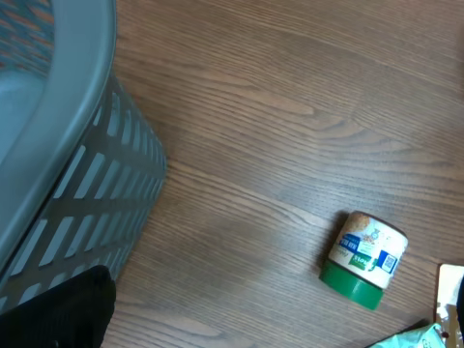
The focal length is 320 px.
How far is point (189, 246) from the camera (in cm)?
36.3
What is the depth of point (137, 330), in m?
0.350
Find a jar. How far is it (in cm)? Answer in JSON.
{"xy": [362, 262], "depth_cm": 30.7}
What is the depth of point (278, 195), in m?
0.375
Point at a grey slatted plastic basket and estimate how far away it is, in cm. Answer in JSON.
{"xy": [89, 188], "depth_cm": 16.7}
